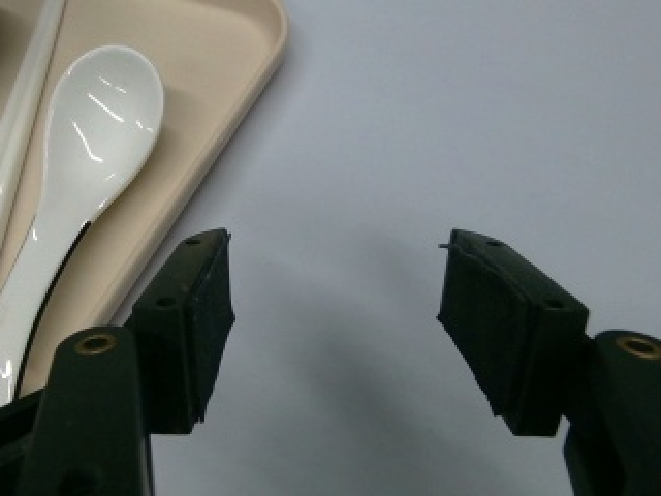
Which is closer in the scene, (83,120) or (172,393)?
(172,393)

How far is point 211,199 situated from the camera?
15.7cm

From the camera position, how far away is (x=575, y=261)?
0.503ft

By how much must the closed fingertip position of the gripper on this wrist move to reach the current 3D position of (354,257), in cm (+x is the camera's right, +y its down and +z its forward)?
(0.7, -0.3, 3.7)

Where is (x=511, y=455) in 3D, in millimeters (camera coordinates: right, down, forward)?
(48, 56, 124)

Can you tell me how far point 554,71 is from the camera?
0.194 meters

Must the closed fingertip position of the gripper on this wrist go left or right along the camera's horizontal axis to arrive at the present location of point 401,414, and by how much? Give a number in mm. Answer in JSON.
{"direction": "right", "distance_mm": 19}

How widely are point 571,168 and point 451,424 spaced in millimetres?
105

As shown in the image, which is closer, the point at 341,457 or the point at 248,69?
the point at 341,457

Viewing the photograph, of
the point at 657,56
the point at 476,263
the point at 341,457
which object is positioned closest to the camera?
the point at 476,263

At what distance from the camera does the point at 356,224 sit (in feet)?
0.510

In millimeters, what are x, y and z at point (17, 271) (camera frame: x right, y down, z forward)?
(-93, 7, 126)

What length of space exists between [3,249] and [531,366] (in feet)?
0.522

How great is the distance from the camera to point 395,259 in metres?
0.150

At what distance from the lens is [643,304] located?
0.147m

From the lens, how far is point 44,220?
135mm

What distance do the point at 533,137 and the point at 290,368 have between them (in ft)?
0.416

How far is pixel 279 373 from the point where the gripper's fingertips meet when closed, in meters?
0.039

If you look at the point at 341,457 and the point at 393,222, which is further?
the point at 393,222

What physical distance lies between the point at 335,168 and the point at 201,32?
0.305 ft

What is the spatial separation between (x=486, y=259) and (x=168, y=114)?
0.137 m

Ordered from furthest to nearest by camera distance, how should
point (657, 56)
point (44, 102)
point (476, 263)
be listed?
1. point (657, 56)
2. point (44, 102)
3. point (476, 263)

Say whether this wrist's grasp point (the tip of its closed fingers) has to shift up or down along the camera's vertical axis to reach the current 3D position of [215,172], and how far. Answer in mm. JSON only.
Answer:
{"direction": "up", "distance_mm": 34}

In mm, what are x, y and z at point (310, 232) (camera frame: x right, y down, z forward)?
(-7, -5, 153)

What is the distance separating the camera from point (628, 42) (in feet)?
0.669

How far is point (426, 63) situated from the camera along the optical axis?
0.194 m
